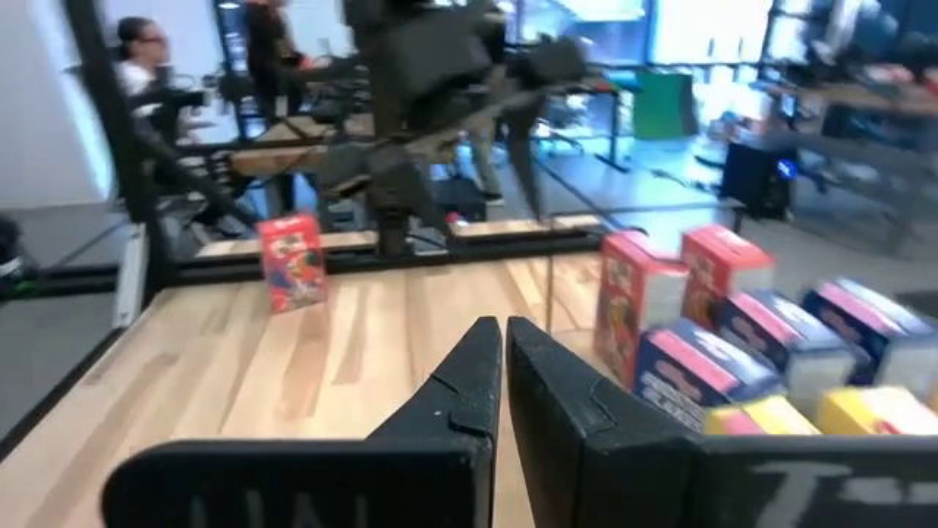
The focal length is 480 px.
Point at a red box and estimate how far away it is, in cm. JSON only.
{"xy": [290, 247], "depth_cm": 62.7}
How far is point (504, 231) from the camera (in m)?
0.816
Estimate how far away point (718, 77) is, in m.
3.915
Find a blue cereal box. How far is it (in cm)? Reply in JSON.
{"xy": [698, 374], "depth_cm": 26.2}
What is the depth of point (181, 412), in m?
0.454
